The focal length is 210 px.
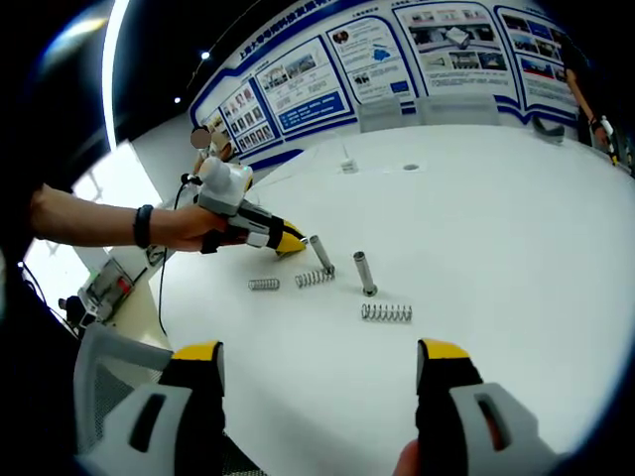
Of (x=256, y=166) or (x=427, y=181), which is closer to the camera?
(x=427, y=181)

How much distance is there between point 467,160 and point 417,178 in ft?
0.565

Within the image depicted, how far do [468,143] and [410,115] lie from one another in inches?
62.38

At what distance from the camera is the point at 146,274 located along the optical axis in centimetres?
305.0

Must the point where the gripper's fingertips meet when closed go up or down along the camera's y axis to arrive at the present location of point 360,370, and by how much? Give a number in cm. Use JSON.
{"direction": "down", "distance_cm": 5.1}

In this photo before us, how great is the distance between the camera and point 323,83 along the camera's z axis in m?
1.831

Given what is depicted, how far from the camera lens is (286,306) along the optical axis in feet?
0.846

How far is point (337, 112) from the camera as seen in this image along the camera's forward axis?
2.044 metres

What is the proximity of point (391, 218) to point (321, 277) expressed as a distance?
0.486 ft

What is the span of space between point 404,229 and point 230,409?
0.327 metres

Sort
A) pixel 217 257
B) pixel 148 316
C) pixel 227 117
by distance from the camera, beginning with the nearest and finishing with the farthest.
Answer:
pixel 217 257 < pixel 148 316 < pixel 227 117

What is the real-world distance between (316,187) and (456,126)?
73.5 centimetres

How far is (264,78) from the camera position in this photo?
81.61 inches

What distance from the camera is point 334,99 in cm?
193.2

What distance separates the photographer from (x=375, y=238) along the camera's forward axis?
0.299 m

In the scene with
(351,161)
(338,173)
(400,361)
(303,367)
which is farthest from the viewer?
(338,173)

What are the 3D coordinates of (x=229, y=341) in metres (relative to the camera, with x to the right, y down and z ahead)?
(-0.122, 0.129, 0.240)

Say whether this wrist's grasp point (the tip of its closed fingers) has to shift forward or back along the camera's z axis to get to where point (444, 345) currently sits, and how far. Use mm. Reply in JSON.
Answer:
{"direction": "back", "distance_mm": 37}

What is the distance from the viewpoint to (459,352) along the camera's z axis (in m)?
0.080

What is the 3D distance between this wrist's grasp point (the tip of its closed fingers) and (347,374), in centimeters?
7.0

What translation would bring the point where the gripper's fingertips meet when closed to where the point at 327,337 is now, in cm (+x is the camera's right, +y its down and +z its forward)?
(0.3, 3.4, 7.7)

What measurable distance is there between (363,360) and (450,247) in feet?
0.569

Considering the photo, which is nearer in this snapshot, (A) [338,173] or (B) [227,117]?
(A) [338,173]

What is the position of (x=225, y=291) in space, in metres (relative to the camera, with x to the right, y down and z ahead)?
(-0.167, 0.079, 0.332)

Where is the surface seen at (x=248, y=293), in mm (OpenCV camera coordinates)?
(-113, 74, 307)

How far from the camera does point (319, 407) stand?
5.69 inches

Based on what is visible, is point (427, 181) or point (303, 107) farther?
point (303, 107)
